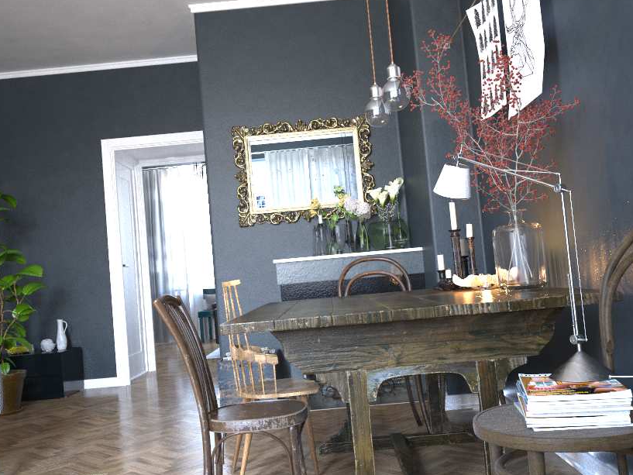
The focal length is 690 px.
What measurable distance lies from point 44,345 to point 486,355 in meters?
4.92

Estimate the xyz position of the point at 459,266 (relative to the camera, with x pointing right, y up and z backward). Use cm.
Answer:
(67, -13, -322)

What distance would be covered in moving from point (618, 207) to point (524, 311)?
18.8 inches

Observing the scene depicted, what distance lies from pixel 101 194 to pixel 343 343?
4856 millimetres

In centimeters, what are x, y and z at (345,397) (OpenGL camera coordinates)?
(9, -48, -207)

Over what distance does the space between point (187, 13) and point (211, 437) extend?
3.34m

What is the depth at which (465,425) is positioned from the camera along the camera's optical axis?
3.57 meters

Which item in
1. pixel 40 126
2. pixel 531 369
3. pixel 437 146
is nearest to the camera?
pixel 531 369

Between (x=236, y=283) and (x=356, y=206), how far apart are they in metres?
2.08

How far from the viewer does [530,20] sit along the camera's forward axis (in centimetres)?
259

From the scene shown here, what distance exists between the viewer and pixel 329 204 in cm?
518

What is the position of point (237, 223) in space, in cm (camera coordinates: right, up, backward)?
(-60, 11, -521)

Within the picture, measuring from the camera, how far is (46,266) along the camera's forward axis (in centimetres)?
637

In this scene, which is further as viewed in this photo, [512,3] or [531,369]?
[531,369]

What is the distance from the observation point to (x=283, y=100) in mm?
5257

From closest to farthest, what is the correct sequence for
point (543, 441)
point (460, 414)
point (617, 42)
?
point (543, 441) < point (617, 42) < point (460, 414)

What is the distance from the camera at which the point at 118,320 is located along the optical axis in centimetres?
629

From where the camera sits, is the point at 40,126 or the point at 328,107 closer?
the point at 328,107

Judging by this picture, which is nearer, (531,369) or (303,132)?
(531,369)

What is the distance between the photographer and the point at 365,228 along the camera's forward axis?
490cm

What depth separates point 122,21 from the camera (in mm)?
5482

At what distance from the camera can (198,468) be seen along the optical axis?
3.18 meters

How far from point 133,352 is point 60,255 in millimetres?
1201
